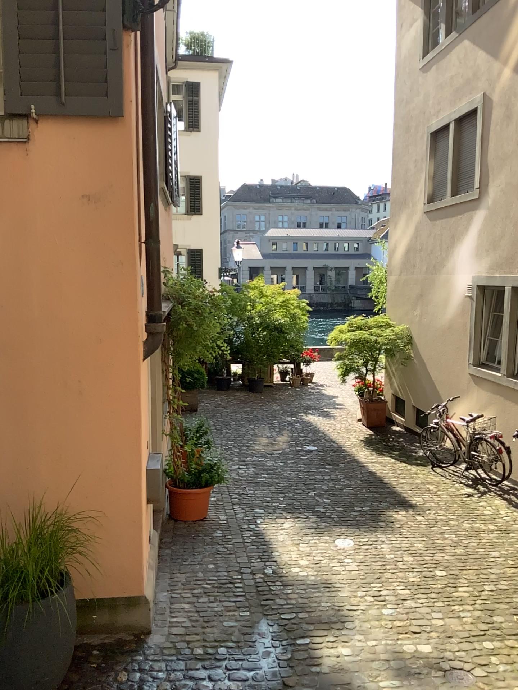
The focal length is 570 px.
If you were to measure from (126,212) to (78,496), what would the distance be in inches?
77.0

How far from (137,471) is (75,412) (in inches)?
23.9

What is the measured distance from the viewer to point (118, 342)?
3857 millimetres

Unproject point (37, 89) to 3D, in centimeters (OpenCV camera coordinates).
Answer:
(-140, -160, 360)

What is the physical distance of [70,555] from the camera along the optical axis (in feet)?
13.0

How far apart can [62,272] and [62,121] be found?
0.96 m

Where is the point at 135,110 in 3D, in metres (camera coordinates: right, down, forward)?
(-0.82, -1.53, 3.75)

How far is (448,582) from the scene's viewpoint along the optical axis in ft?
15.8

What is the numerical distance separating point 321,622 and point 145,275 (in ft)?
9.32

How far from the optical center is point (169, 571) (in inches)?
193

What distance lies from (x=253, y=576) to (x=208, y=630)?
82 cm

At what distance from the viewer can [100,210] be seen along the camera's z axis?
12.2 feet

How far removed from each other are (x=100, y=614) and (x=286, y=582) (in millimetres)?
1542

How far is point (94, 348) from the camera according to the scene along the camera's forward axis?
151 inches

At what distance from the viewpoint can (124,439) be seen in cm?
394

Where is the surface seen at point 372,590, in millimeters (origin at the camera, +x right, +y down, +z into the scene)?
(914, 2017, 4664)

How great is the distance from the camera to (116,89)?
3.62 meters

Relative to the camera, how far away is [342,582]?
478 centimetres
